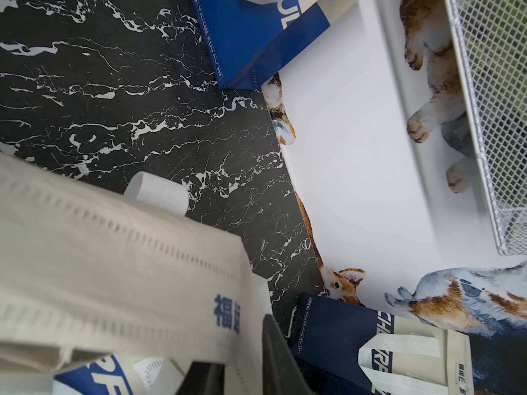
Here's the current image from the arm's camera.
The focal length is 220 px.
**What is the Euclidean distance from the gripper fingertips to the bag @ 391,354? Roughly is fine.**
390 millimetres

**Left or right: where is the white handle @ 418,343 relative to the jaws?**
Right

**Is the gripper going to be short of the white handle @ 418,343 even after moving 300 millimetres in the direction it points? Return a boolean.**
False

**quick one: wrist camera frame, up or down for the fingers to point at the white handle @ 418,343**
Down

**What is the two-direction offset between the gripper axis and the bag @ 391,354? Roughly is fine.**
Right by 232 millimetres and down by 274 millimetres

